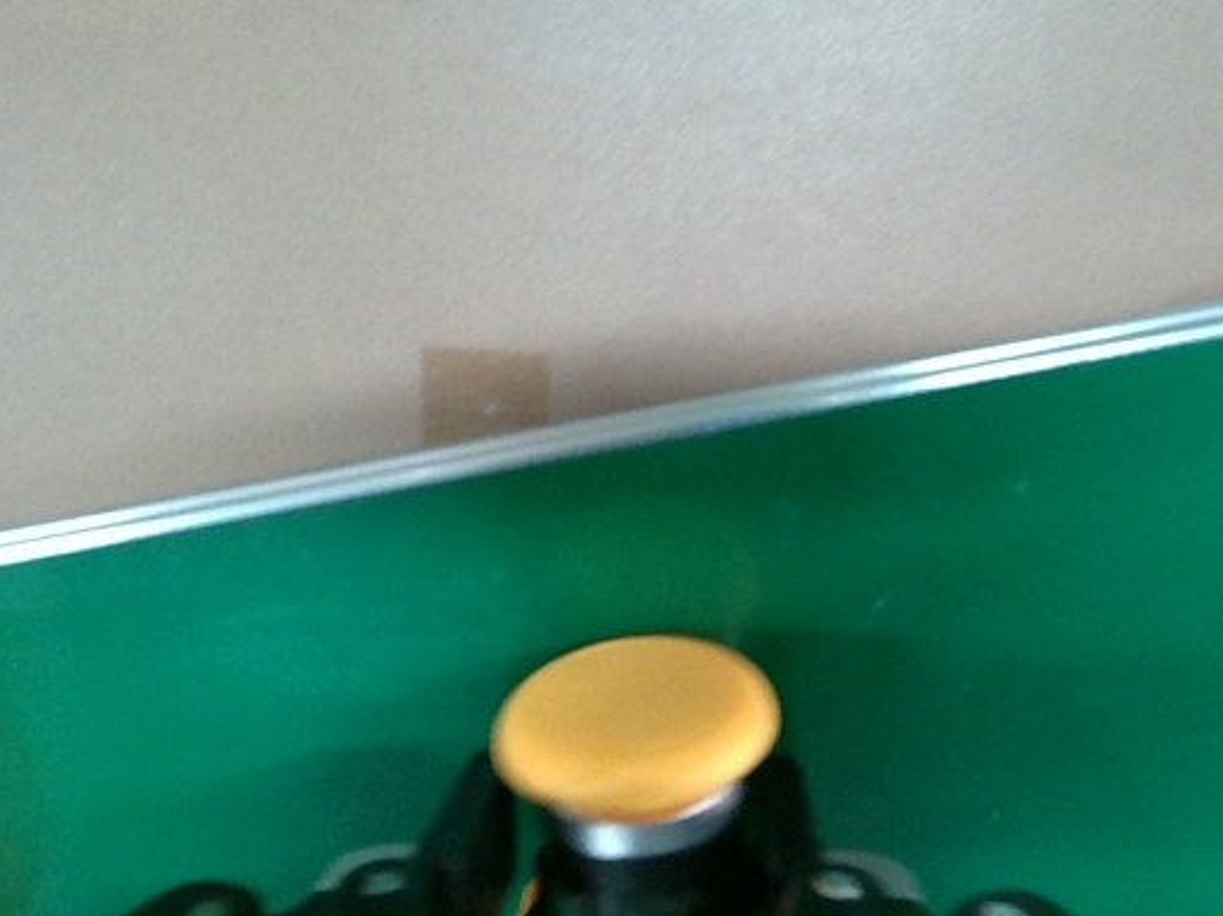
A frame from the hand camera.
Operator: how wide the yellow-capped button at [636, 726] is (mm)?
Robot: Best guess: 40mm.
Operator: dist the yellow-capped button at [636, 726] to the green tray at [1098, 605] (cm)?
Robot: I get 7.2cm.
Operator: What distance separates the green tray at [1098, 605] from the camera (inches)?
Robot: Roughly 5.6in from the viewpoint.
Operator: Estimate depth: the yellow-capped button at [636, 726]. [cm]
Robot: Looks like 12.9cm.
